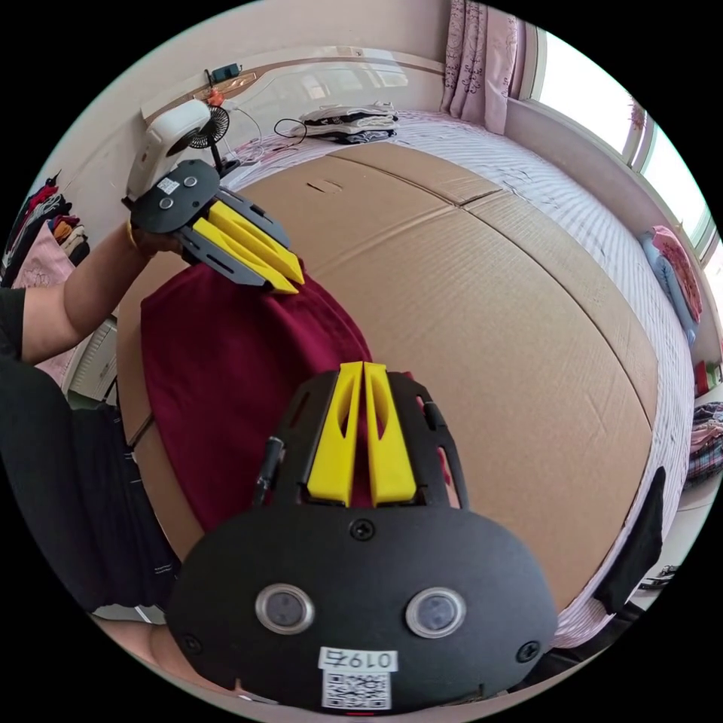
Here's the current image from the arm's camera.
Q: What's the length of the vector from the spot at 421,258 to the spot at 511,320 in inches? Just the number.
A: 9.0
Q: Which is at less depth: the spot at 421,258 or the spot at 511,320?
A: spot at 511,320
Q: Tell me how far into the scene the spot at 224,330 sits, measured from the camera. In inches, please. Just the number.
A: 13.5
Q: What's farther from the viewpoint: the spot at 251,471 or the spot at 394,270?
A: spot at 394,270
